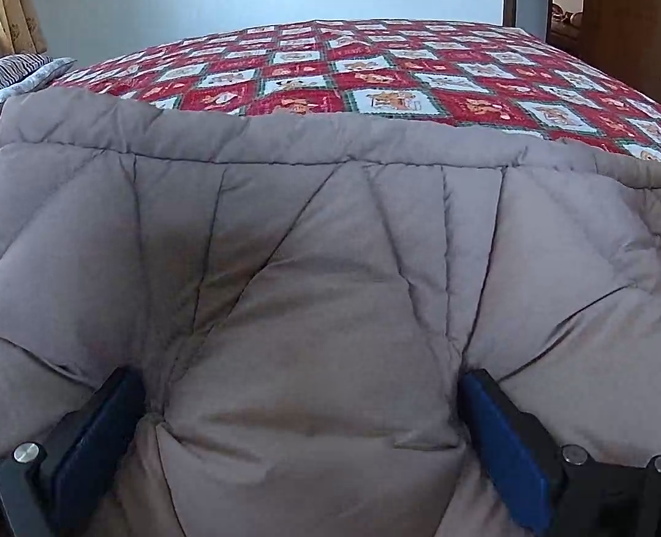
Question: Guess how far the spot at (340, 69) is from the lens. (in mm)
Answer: Around 479 mm.

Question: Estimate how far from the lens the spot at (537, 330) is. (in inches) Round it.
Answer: Around 4 in.

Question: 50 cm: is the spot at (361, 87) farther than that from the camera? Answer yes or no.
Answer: No.

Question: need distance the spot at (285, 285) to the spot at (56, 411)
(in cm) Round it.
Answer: Around 7 cm.

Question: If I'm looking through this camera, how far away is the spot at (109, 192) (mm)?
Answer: Around 94 mm.

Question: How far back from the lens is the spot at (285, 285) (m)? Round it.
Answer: Around 0.10 m.

